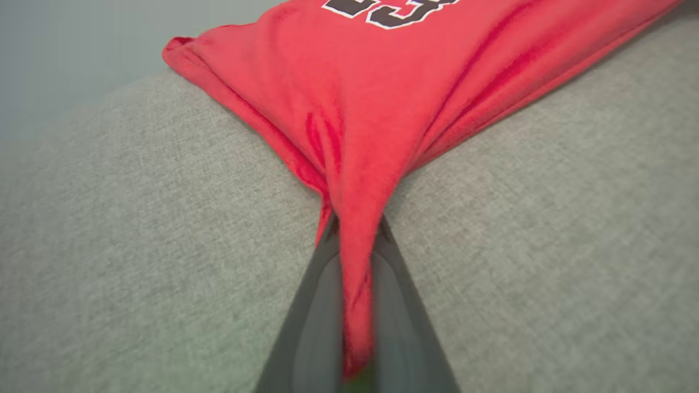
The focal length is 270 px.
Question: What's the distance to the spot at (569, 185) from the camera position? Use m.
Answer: Estimated at 0.090m.

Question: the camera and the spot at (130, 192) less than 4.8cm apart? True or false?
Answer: false

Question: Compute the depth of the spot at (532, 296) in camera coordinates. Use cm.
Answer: 7.4cm or so.

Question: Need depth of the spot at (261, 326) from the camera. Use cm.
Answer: 7.6cm or so.

